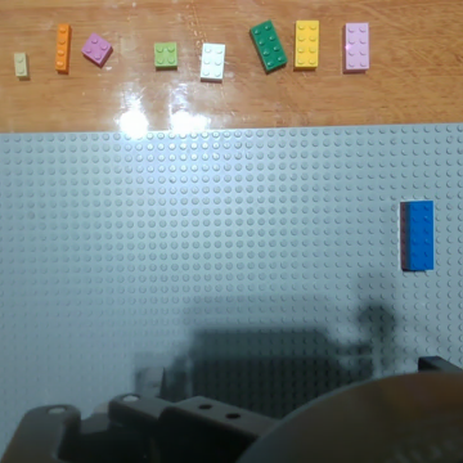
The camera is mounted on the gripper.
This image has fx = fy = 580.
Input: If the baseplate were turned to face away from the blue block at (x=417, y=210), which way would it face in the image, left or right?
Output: left
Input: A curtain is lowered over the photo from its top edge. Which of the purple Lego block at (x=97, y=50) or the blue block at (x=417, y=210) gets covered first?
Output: the purple Lego block
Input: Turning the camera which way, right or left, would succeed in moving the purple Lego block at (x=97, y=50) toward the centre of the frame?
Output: left
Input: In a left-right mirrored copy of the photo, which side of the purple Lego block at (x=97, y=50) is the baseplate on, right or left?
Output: left
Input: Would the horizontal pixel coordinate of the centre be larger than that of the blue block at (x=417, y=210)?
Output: no
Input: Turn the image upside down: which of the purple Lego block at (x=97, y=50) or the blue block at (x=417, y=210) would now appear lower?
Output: the purple Lego block
